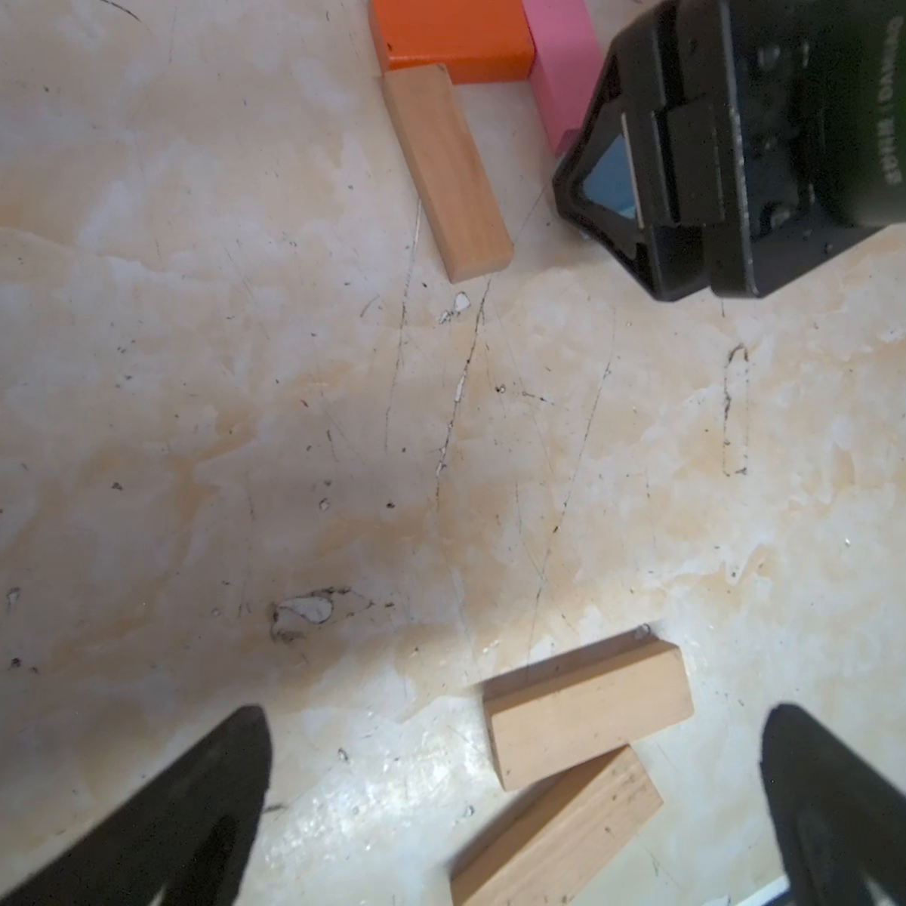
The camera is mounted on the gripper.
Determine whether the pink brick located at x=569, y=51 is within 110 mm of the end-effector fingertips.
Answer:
no
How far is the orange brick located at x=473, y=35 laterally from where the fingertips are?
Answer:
16 mm to the left
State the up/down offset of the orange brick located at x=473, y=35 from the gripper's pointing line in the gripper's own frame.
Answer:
133 mm up
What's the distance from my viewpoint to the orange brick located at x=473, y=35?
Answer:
around 200 mm
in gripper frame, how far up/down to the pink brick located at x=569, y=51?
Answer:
130 mm up
